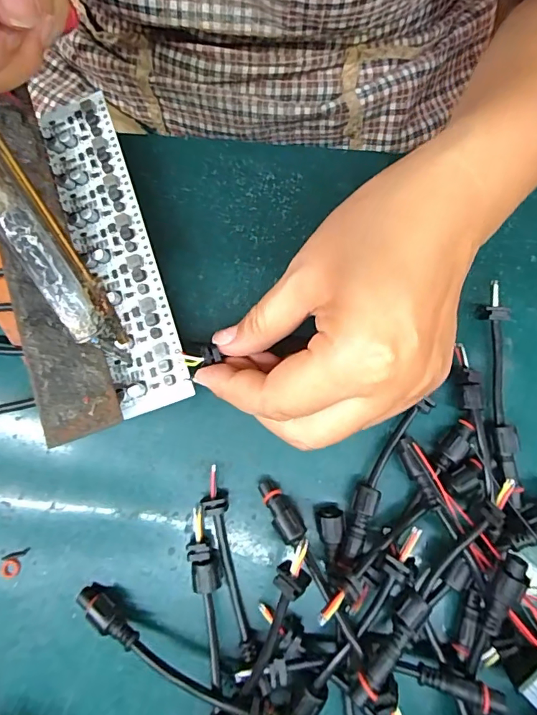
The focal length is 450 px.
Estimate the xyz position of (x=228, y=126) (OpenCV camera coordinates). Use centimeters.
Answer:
(-3.0, -16.8, 29.9)

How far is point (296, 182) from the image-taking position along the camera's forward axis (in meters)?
0.25

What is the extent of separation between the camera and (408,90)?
286 mm

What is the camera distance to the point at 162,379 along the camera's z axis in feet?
0.71

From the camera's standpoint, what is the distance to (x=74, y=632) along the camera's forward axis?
0.754 ft

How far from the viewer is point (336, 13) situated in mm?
210

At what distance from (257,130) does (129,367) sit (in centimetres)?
19.6

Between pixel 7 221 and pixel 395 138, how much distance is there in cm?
26.9

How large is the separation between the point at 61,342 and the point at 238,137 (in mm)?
204

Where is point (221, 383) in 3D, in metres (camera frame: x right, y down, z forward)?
(-0.021, 0.009, 0.195)

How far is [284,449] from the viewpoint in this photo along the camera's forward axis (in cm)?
24.0

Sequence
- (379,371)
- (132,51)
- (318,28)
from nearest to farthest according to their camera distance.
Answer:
(379,371), (318,28), (132,51)

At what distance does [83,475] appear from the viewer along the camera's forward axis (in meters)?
0.23

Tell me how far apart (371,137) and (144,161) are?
16.9 cm

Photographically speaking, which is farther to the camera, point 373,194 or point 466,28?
point 466,28

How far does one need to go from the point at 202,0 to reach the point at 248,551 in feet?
0.95

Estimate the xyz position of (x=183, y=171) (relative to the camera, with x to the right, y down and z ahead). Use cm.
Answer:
(-5.1, -11.2, 24.9)

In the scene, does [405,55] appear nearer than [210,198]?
No

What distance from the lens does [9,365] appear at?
24.1 cm

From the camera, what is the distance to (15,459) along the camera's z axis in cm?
23.5

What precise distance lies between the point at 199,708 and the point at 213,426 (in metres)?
0.12

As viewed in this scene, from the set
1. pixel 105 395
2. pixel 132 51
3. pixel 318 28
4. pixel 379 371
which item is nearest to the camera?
pixel 379 371

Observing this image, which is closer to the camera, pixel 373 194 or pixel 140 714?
pixel 373 194
